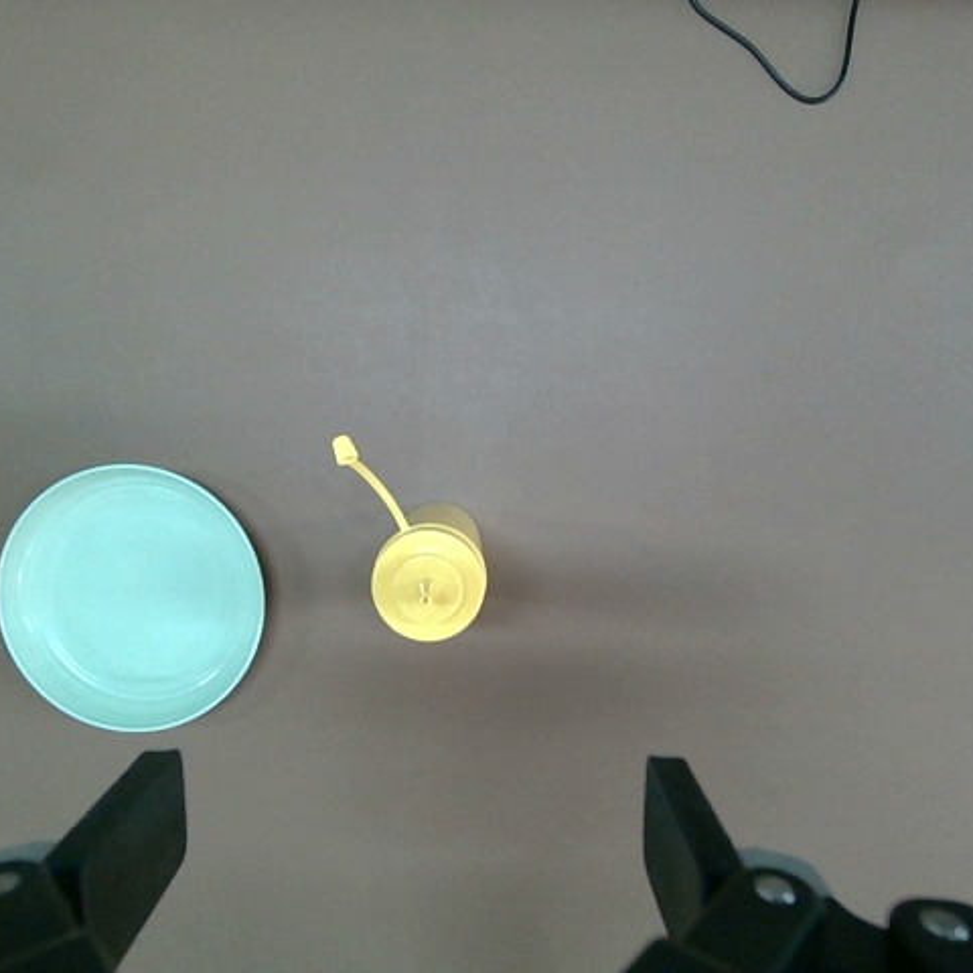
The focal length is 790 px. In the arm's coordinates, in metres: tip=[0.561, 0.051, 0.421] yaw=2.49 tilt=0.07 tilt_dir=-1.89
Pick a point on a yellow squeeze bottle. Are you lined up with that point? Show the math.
Yellow squeeze bottle: at (426, 588)
Going straight down, the gripper lands at: (460, 580)
Offset right in the picture ≈ -0.017 m
Offset up in the picture ≈ -0.004 m
Picture right, in the arm's axes = (cos(yaw), sin(yaw)) = (cos(2.49), sin(2.49)) = (-0.795, 0.606)
Picture up, in the arm's axes = (-sin(yaw), cos(yaw)) = (-0.606, -0.795)
Move = offset right * picture right + offset up * picture up = -0.017 * (-0.795, 0.606) + (-0.004) * (-0.606, -0.795) = (0.016, -0.007) m
Target = tip + move = (0.561, 0.051) + (0.016, -0.007) = (0.577, 0.044) m
Distance to move = sqrt(0.016^2 + (-0.007)^2) = 0.017 m
Lined up (within 0.02 m)? 0.017 < 0.02, so yes
